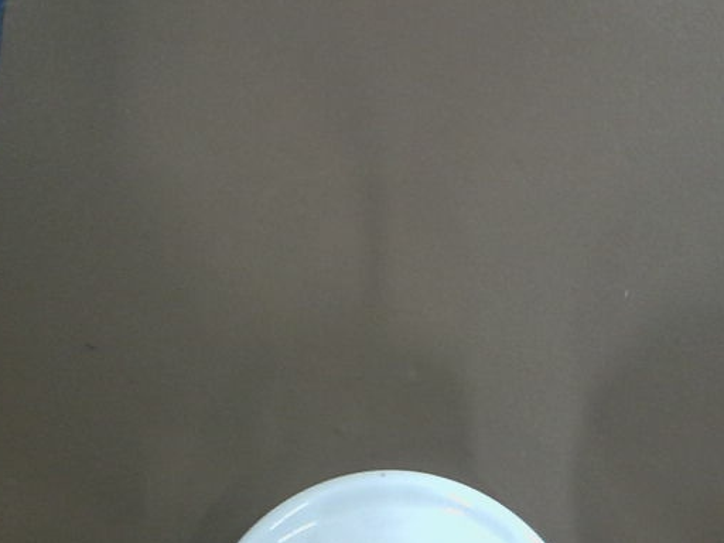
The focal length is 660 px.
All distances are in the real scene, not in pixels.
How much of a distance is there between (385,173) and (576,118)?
0.060 m

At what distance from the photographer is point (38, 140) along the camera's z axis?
0.199 m

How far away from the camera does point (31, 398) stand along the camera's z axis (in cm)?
19.3

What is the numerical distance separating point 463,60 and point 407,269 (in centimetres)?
6.6

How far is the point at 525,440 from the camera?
0.193 metres

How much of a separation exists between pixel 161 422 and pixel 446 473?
0.085 metres

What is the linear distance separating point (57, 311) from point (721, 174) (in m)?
0.203

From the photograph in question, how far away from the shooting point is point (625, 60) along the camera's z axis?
200 millimetres

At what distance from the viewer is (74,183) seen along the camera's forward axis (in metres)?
0.198

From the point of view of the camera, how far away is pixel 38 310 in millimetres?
195

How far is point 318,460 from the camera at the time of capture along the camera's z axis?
0.631 feet

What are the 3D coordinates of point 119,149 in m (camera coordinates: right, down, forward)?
(-0.074, -0.037, 0.199)

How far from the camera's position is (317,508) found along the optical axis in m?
0.181

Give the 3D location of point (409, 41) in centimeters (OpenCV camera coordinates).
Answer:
(1.4, -7.0, 20.1)

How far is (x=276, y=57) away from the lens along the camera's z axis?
0.200m

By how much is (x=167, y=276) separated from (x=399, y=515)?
96mm

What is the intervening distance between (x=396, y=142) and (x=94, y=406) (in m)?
0.120

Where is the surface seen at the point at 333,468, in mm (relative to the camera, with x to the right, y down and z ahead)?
(-9, 58, 192)
